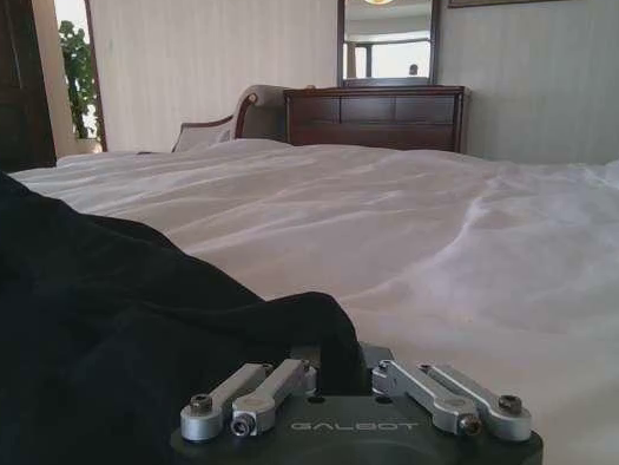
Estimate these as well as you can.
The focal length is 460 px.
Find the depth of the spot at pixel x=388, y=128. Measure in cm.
287.0 cm, roughly.
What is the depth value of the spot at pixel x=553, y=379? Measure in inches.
Maybe 8.0 in.
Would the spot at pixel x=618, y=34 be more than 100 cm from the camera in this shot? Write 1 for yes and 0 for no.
1
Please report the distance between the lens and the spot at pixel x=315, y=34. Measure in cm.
Depth: 339.6 cm.
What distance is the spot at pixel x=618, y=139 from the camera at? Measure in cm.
Looks like 280.6 cm.
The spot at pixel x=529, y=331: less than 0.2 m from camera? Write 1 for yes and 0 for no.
0
